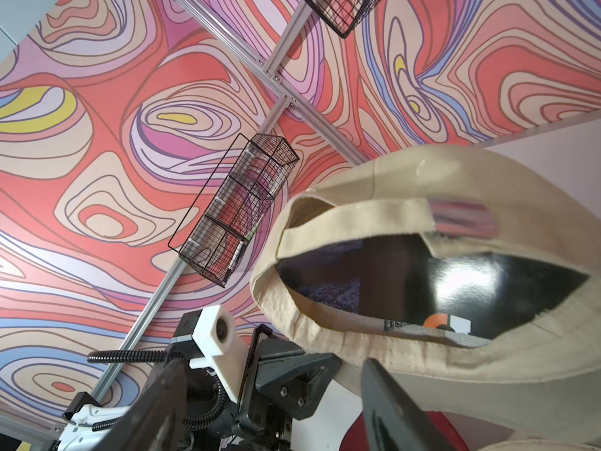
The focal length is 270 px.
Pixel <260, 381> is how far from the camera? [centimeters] 25 centimeters
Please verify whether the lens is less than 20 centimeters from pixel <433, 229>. yes
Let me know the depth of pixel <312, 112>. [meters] 0.84 meters
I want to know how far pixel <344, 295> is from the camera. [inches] 10 inches
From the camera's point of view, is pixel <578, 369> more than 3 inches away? yes
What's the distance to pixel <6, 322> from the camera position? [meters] 0.54 meters
